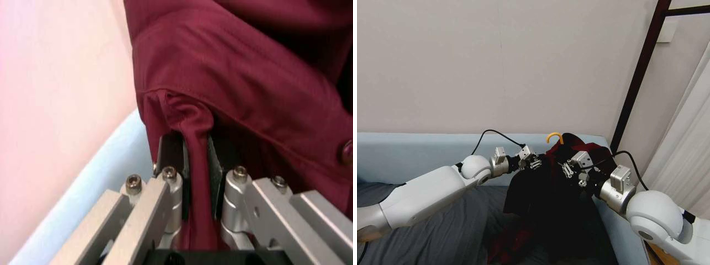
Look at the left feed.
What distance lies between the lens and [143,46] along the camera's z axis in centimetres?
13.9

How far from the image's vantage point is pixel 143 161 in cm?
56.1

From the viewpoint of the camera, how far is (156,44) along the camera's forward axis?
127 millimetres

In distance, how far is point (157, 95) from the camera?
13.2 cm

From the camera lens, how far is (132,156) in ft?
1.75

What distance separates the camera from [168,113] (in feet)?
0.41

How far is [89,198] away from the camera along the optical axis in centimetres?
45.1
